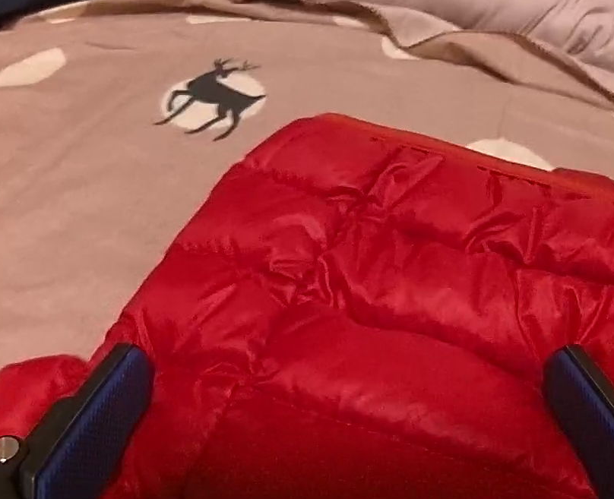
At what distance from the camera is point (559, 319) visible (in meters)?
0.114

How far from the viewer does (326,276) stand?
0.420 feet

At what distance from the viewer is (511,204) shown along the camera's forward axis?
0.135 meters

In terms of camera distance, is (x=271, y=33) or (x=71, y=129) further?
(x=271, y=33)

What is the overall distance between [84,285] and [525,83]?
347mm

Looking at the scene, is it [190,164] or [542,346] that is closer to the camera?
[542,346]

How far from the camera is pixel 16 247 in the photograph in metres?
0.199

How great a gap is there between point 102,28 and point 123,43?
5.5 cm

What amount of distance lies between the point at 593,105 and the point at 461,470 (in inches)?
13.96

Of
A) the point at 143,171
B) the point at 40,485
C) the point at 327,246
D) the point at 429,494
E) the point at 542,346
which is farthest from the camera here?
the point at 143,171

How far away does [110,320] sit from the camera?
0.176 m

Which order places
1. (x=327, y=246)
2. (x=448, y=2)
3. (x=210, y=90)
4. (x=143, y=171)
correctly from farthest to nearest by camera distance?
(x=448, y=2)
(x=210, y=90)
(x=143, y=171)
(x=327, y=246)

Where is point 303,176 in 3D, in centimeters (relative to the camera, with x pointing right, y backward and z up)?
(-0.1, -15.1, 2.4)

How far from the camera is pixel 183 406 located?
0.108m

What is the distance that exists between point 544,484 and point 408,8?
389 millimetres

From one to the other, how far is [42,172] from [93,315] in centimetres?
11.7

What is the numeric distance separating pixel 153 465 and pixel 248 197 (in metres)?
0.086

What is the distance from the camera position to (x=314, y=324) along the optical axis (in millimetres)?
120

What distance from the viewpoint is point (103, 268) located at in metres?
0.195

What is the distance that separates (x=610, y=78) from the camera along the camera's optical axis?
332mm

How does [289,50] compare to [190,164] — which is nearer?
[190,164]

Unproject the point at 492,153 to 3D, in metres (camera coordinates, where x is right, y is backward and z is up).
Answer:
(0.116, -0.273, 0.060)

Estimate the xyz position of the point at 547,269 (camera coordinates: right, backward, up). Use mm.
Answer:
(70, -125, -7)
